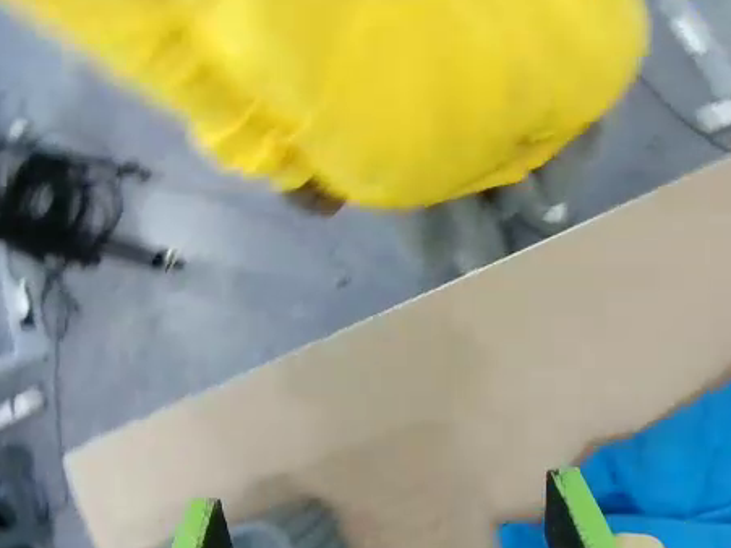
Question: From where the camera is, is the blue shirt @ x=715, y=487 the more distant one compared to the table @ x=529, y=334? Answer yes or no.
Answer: no

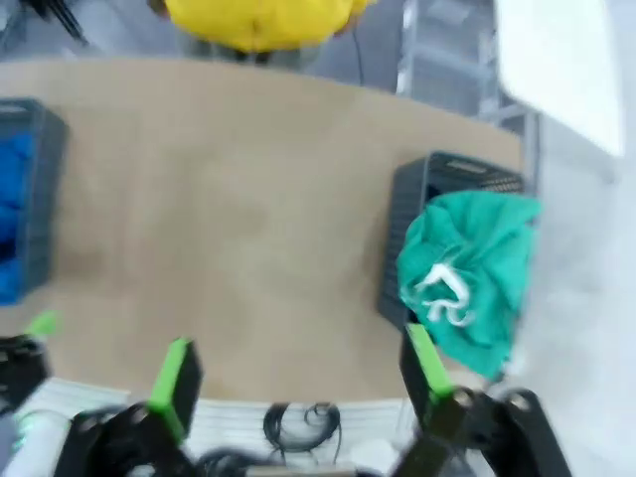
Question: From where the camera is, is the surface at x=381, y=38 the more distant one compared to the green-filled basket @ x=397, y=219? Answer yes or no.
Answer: yes

